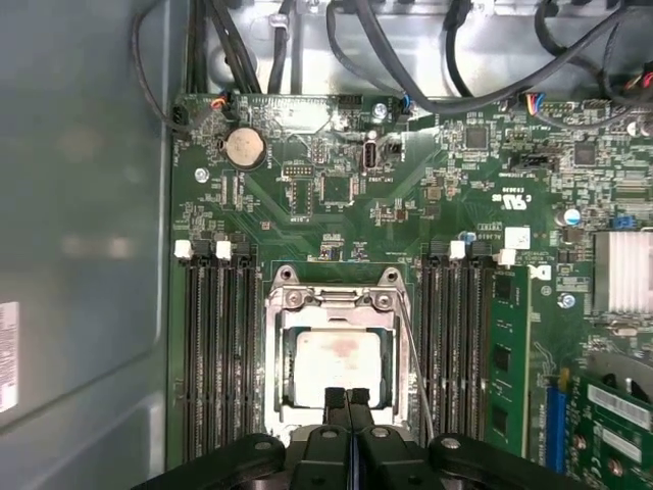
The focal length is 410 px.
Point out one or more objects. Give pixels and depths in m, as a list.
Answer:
- cpu cover (332, 298): 0.208 m
- green memory module (507, 352): 0.191 m

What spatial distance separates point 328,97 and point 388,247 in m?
0.086

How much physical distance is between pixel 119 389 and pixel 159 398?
1.69 inches

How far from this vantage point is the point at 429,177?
0.704 feet

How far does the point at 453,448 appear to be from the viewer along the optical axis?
104mm

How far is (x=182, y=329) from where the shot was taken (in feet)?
0.705

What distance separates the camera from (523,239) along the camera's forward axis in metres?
0.213

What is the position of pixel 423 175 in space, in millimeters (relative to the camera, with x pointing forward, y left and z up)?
(215, -53, 39)

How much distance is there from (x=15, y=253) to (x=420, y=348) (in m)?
0.177

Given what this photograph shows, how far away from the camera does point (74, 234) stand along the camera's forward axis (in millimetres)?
139

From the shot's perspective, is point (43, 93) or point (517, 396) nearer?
point (43, 93)

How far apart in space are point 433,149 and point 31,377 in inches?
7.73

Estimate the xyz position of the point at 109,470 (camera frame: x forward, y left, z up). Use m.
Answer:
(0.169, 0.091, -0.093)

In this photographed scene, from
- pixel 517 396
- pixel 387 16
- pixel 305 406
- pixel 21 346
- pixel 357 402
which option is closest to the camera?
pixel 21 346

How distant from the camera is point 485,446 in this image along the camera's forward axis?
0.104 m

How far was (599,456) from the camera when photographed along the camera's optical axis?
0.579 feet

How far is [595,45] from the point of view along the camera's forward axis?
0.210 meters

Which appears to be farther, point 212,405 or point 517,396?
point 212,405
